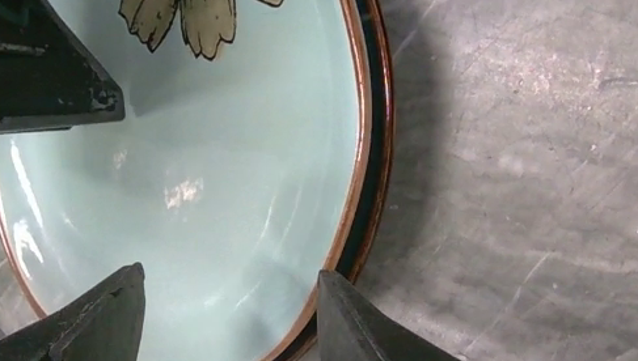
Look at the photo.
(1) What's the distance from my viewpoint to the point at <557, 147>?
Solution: ~162mm.
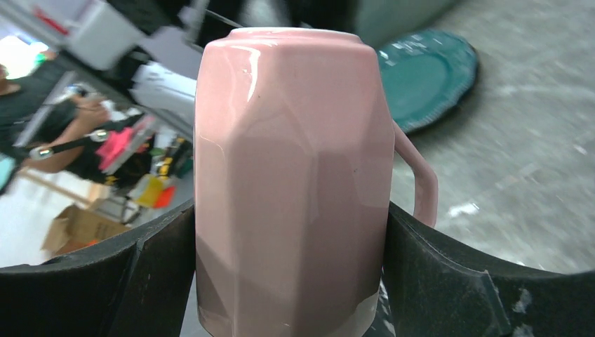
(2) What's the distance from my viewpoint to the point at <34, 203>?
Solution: ~2473mm.
